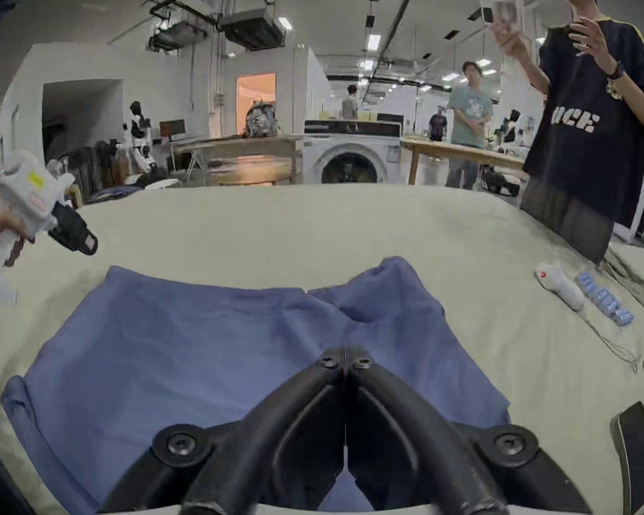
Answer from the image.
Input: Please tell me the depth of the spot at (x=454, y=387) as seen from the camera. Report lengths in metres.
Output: 0.19m
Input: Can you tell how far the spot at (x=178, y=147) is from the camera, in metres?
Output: 4.36m
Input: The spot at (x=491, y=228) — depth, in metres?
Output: 0.53m
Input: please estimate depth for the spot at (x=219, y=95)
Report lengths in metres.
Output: 4.86m
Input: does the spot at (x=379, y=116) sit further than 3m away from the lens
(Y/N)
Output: Y
